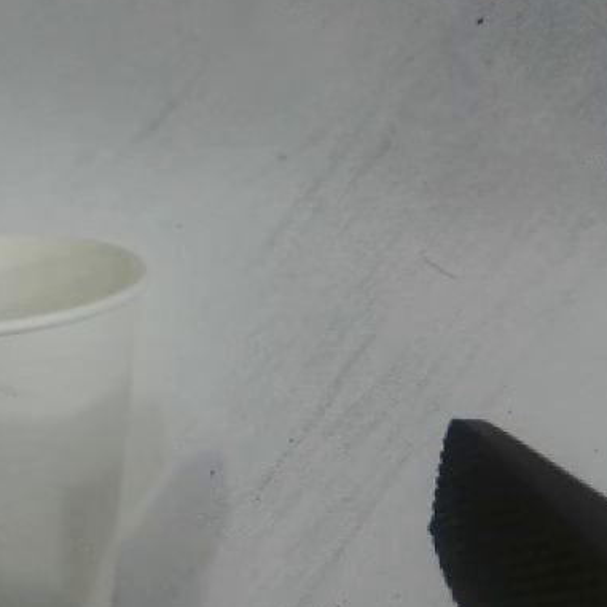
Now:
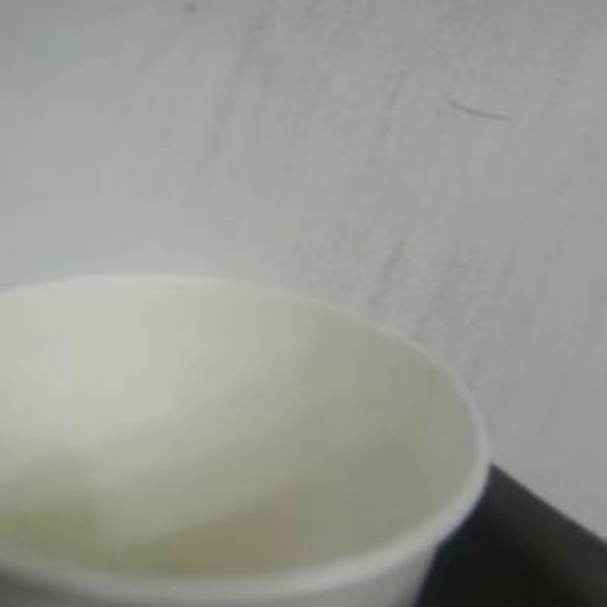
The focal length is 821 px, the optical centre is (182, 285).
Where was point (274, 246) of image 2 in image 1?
[291, 316]
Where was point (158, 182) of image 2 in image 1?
[231, 256]
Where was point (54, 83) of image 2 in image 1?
[186, 178]
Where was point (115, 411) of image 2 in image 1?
[159, 393]
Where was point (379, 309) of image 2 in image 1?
[346, 375]
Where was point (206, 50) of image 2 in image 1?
[284, 185]
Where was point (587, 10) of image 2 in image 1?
[518, 228]
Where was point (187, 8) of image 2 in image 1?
[280, 158]
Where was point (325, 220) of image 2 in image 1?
[327, 309]
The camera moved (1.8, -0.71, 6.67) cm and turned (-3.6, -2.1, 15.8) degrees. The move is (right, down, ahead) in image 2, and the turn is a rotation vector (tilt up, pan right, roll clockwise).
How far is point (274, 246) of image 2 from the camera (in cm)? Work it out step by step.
In image 1: (291, 316)
Lens distortion: small
Without the rotation = (291, 316) rotated by (3.6, 2.1, -15.8) degrees = (319, 230)
Parallax in x = 319 - 274 = 45 px
Pixels from centre = 319 - 182 = 137 px
Depth = (focal length * move right - pixels from centre * move ahead) / parallax = (821 * 1.8 - 137 * 6.67) / 45 = (1477.8 - 913.79) / 45 = 564.01 / 45 = 12.5 cm
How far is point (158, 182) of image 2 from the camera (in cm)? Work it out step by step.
In image 1: (231, 256)
Lens distortion: small
Without the rotation = (231, 256) rotated by (3.6, 2.1, -15.8) degrees = (244, 188)
Parallax in x = 244 - 158 = 86 px
Pixels from centre = 244 - 182 = 62 px
Depth = (focal length * move right - pixels from centre * move ahead) / parallax = (821 * 1.8 - 62 * 6.67) / 86 = (1477.8 - 413.54) / 86 = 1064.26 / 86 = 12.4 cm
